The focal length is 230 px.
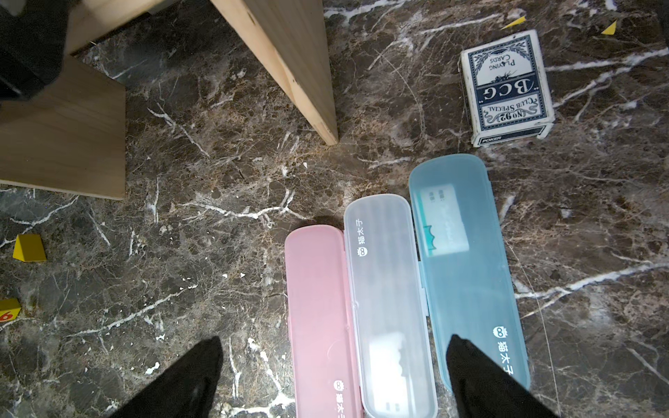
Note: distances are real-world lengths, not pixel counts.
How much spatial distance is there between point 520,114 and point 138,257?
54.3 centimetres

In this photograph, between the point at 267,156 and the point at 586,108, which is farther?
the point at 267,156

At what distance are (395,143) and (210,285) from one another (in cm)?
30.9

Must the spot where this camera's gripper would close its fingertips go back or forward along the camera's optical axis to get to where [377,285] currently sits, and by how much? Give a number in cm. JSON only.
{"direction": "forward", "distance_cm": 15.8}

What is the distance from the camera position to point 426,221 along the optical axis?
0.243 m

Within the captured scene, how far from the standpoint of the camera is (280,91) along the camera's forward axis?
332 mm

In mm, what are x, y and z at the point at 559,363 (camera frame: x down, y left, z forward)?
(125, -207, 212)

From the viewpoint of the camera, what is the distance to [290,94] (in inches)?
7.66

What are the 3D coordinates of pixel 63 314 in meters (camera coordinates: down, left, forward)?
(0.168, 0.486, 0.425)

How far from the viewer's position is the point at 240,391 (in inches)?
11.97

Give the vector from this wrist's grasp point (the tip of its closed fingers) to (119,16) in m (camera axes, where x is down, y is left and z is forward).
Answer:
(-0.143, 0.106, 0.021)

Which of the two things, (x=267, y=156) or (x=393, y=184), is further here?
(x=267, y=156)

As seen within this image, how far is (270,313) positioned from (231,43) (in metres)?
0.384

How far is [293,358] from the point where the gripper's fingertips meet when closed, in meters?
0.211

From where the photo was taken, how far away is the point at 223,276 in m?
0.330

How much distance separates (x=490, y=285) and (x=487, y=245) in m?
0.034

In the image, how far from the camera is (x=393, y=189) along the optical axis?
0.274 metres

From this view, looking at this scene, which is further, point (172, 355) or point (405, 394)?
point (172, 355)

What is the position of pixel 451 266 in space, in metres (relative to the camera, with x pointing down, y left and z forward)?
(0.048, -0.119, 0.231)

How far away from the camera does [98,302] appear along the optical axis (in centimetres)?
40.1

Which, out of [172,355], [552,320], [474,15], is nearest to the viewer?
[552,320]

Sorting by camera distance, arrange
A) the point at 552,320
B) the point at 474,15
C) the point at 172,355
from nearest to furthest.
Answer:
the point at 552,320, the point at 474,15, the point at 172,355

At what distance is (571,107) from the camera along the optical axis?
8.97 inches

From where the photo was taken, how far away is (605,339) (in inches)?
8.03

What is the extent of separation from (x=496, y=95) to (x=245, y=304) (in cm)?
36.5

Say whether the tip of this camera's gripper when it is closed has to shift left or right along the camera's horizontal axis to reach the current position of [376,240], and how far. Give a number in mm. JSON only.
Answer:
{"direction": "right", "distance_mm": 49}

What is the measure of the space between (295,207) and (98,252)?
38.6 centimetres
